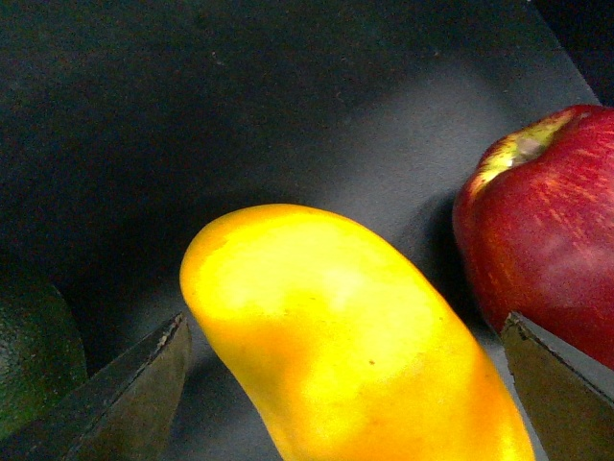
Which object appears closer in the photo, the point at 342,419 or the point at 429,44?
the point at 342,419

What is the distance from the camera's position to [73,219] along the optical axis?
0.15m

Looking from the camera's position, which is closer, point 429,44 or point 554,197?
point 554,197

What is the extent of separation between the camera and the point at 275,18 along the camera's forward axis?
0.17m

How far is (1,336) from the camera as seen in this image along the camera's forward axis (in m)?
0.09

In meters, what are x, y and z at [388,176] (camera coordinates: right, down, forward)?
(0.034, -0.025, 0.161)

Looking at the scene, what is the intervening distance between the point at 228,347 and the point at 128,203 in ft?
0.28

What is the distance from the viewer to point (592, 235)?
9.8 centimetres

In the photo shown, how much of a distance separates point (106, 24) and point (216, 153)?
7.2cm

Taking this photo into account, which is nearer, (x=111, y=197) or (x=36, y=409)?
(x=36, y=409)

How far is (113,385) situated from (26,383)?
4.0cm

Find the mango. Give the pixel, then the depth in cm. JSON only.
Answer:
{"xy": [336, 356], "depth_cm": 9.1}

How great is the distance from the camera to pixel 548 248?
10.3 cm

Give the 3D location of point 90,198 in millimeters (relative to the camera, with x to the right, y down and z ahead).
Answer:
(-86, -15, 150)

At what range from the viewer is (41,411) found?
94mm

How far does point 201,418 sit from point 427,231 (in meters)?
0.11

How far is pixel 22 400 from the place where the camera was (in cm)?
9.2

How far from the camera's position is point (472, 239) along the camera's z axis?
0.397 feet
